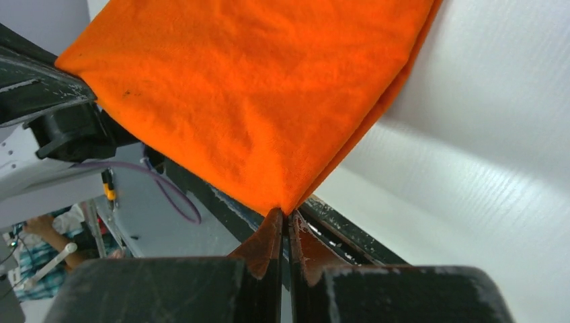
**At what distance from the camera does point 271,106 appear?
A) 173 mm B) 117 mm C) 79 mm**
A)

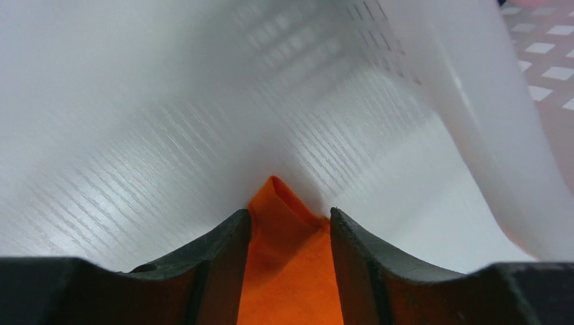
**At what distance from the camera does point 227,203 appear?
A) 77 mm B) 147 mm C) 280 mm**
B)

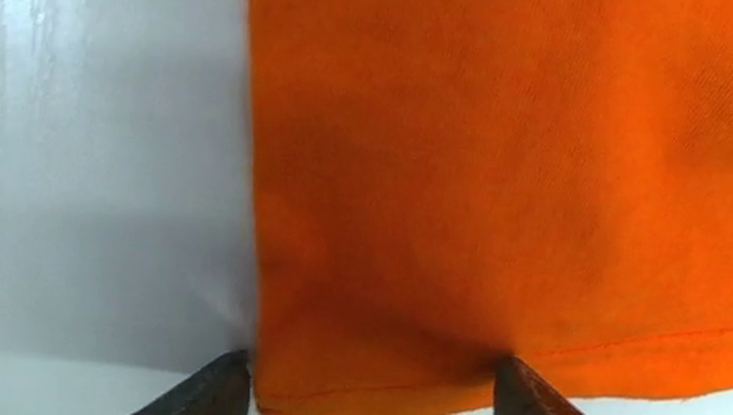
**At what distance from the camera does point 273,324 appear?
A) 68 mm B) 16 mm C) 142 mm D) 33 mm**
C)

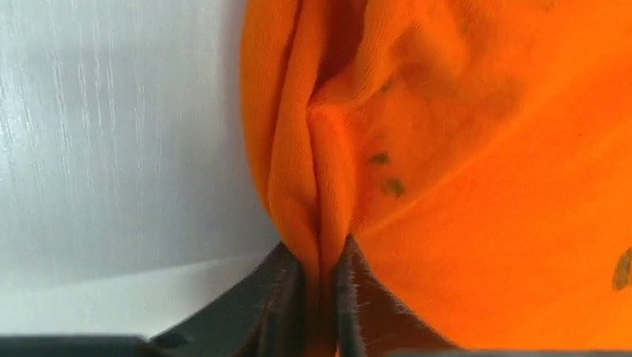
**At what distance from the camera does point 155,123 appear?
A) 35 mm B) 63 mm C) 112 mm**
C)

